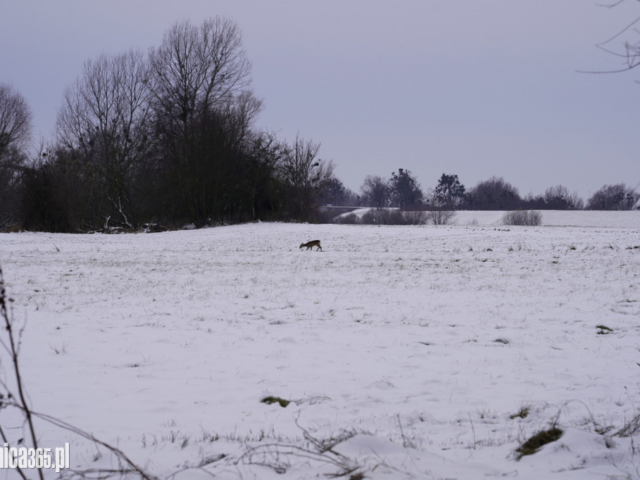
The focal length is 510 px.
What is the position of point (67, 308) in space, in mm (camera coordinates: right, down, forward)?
(-4605, 1253, 9158)

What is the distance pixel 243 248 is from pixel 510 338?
1752 cm

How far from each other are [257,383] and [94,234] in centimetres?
3269

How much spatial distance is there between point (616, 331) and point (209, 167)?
120ft

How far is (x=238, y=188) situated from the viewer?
1662 inches

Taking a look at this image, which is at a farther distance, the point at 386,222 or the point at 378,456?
the point at 386,222

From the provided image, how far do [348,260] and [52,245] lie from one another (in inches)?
578

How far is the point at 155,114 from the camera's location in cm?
4281

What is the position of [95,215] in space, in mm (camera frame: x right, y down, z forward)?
(-18773, -2091, 41937)

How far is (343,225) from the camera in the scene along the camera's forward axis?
127 ft

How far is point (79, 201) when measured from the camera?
40.3 m

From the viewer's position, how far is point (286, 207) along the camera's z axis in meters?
44.2

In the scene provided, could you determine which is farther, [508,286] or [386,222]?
[386,222]

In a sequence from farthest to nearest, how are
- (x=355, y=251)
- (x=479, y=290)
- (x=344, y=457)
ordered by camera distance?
(x=355, y=251)
(x=479, y=290)
(x=344, y=457)

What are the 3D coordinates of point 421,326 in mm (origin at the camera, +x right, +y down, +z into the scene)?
(1608, 1381, 8082)

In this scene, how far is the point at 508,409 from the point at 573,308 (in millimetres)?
5260

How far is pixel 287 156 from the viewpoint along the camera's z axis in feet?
148

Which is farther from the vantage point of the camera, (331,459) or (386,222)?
(386,222)

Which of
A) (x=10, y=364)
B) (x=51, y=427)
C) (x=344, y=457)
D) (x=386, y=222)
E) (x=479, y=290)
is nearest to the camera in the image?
(x=344, y=457)

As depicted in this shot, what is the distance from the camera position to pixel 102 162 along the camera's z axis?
139ft

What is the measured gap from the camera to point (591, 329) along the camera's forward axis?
768cm

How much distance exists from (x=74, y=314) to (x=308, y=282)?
17.5 feet

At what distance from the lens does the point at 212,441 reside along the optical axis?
3799mm
